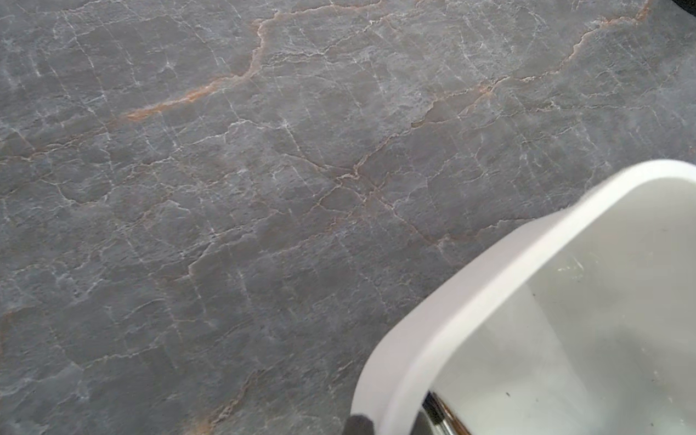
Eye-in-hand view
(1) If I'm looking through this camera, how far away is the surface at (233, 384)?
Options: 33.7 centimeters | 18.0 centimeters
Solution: 18.0 centimeters
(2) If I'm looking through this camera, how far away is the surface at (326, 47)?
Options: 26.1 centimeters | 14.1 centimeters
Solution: 26.1 centimeters
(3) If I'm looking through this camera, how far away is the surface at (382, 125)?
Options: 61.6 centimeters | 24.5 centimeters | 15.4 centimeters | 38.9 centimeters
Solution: 24.5 centimeters
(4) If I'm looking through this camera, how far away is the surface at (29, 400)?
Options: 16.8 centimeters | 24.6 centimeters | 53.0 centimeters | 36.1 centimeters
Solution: 16.8 centimeters
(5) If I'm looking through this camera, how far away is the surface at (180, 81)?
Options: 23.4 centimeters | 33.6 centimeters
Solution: 23.4 centimeters
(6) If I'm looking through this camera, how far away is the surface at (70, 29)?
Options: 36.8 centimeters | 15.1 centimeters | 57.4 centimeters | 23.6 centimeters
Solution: 23.6 centimeters
